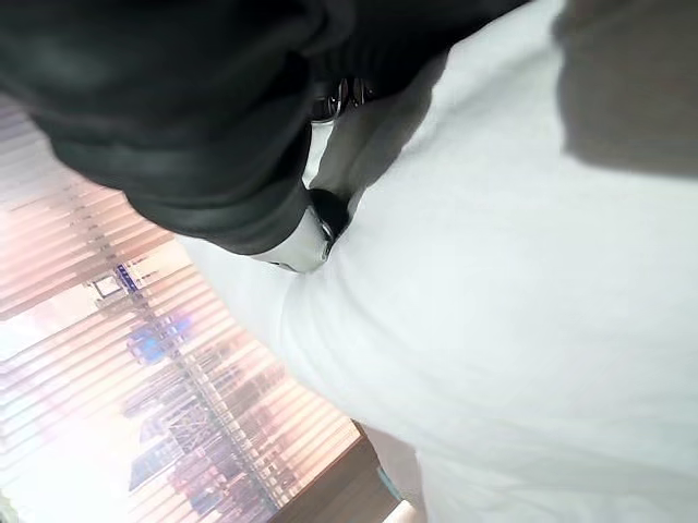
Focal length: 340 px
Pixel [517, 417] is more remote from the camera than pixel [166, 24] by 3.6 cm.
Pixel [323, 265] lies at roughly 10.4 cm from the camera.
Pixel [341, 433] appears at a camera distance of 119.4 cm.
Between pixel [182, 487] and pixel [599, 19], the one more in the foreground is pixel [599, 19].
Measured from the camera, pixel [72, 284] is 91.1 cm away.
